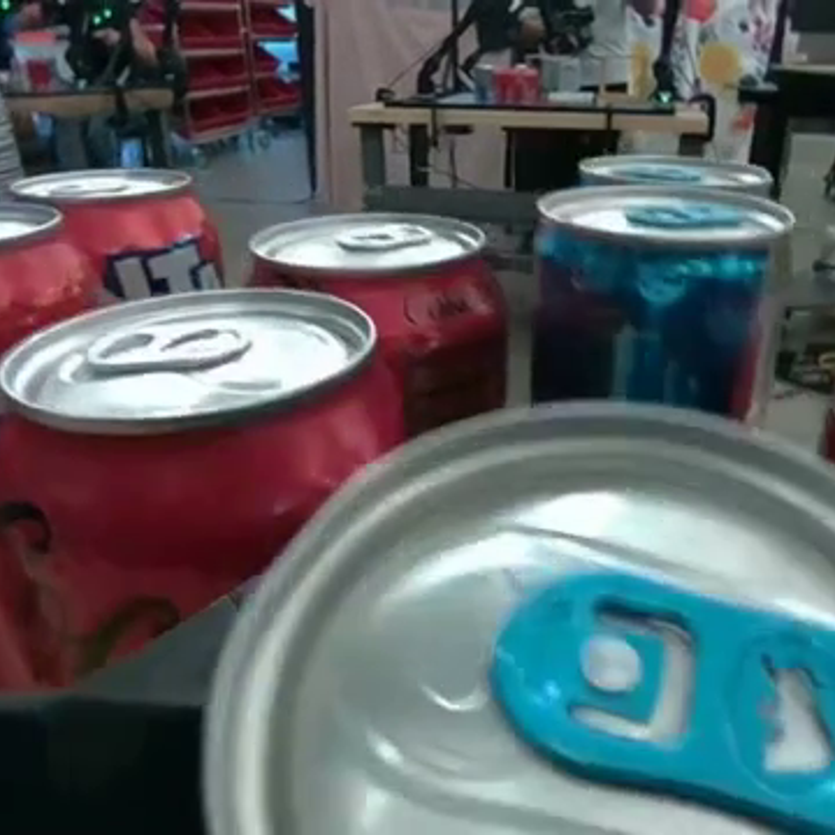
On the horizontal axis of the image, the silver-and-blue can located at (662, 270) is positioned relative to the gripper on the right.
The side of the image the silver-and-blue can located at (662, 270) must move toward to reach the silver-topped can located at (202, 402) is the left.
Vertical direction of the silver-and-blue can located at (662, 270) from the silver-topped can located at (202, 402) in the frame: up
